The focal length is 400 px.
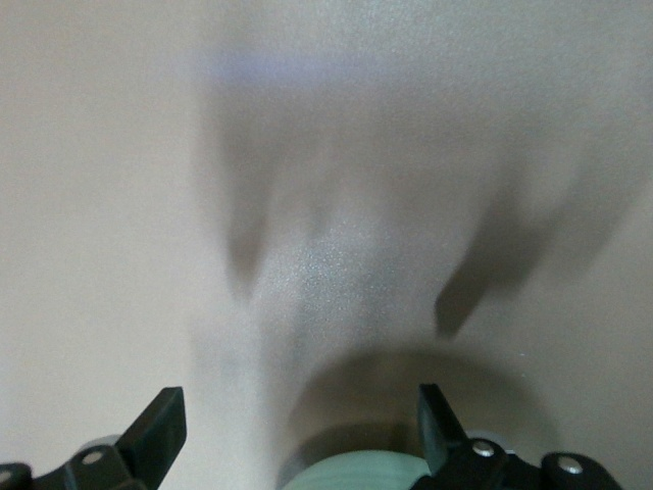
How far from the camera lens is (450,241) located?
14.8 cm

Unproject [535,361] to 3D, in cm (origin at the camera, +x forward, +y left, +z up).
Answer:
(16.4, -8.6, -4.8)

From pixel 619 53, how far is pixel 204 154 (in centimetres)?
14.0

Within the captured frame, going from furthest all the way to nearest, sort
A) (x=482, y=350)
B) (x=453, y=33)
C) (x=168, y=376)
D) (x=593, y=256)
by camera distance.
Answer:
(x=168, y=376), (x=482, y=350), (x=593, y=256), (x=453, y=33)

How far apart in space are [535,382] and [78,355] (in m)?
0.228

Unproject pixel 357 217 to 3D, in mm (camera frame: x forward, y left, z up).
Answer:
(151, -11, 11)

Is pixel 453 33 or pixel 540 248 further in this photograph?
pixel 540 248

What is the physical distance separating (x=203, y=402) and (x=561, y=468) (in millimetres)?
172

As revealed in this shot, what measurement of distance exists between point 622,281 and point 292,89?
0.137 metres

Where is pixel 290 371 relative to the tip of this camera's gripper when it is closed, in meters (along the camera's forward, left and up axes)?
(0.026, 0.008, 0.000)

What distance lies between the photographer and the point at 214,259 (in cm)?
17.0

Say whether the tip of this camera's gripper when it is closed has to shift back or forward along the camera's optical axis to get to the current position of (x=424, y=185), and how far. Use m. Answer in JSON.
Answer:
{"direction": "back", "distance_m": 0.023}

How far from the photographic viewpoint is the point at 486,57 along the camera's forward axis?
0.399ft

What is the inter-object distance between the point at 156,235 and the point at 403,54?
122mm

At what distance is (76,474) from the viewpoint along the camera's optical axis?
0.318ft

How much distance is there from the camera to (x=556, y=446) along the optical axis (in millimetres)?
180

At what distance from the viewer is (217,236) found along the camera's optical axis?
165 mm

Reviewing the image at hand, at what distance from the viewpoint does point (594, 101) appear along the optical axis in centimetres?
12.1

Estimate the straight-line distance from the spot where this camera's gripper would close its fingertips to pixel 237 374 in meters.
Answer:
0.048

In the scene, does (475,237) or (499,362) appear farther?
(499,362)

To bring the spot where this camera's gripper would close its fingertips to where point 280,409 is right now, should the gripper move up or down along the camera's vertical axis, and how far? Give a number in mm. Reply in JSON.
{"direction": "down", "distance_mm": 24}

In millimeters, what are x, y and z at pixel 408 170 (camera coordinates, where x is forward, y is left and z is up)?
(140, -28, 27)

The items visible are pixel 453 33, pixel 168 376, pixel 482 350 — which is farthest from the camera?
pixel 168 376

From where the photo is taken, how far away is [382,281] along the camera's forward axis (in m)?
0.161

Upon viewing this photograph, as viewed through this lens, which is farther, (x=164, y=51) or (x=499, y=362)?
(x=499, y=362)

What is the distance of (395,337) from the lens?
0.171m

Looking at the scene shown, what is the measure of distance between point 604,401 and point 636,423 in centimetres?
1.7
